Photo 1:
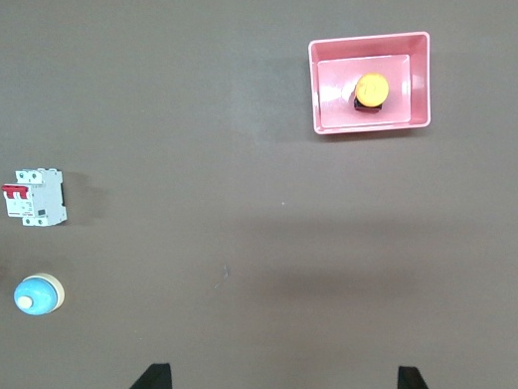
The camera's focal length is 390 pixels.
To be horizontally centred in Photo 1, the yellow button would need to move left.
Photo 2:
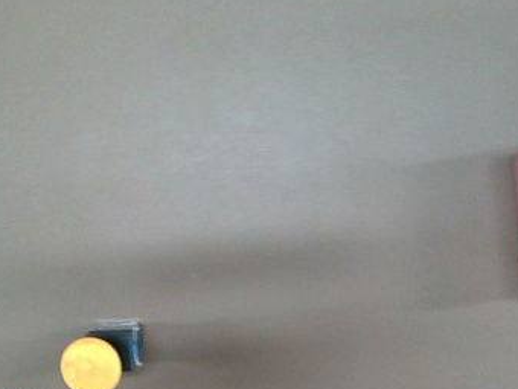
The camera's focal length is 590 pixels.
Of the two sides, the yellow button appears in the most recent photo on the left.
